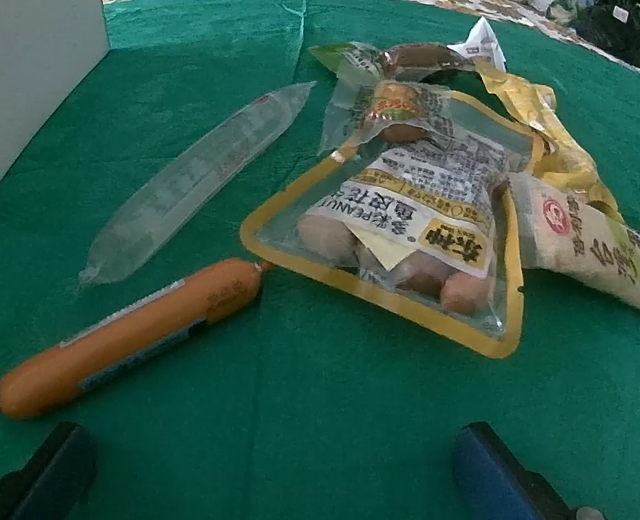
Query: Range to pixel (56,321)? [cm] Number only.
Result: 12.1
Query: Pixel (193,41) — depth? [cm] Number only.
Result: 29.5
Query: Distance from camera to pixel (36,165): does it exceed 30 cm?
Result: nope
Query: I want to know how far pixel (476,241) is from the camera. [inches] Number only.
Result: 5.1
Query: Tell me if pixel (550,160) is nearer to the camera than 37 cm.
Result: yep
